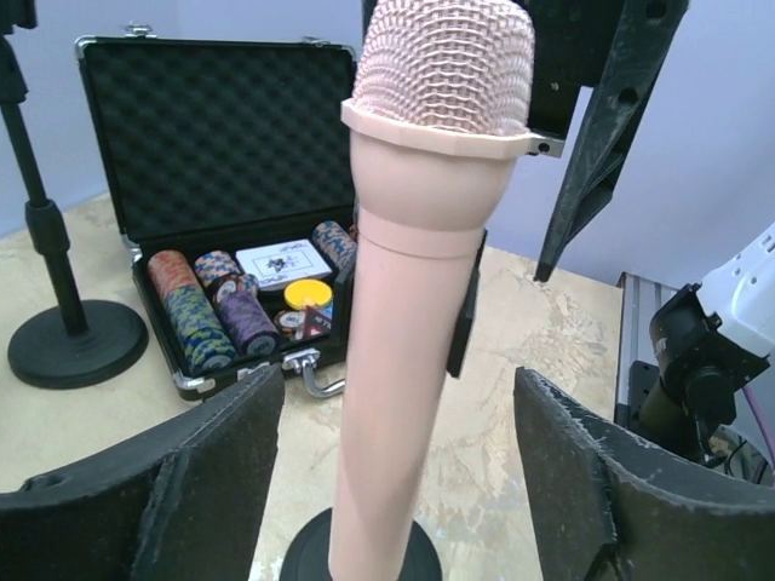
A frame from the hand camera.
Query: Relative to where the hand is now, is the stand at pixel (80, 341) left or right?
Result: Left.
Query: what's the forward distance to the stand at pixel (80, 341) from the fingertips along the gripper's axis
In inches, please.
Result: About 7.8 in along the axis.
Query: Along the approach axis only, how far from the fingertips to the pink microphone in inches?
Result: About 1.2 in along the axis.
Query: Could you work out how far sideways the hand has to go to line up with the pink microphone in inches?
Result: It comes to 0.4 in to the right.
